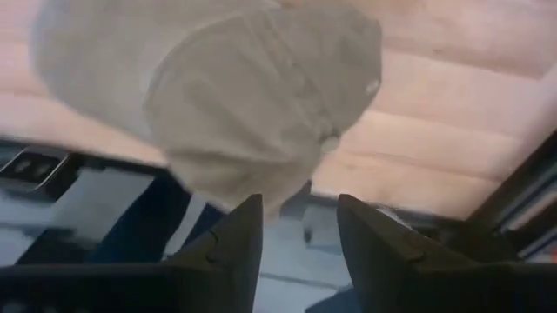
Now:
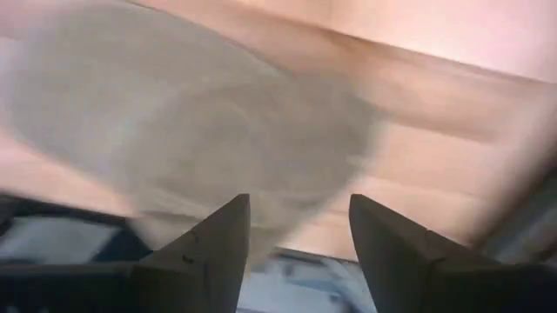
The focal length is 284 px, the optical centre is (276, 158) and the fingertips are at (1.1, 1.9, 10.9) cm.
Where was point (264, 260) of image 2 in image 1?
[291, 203]
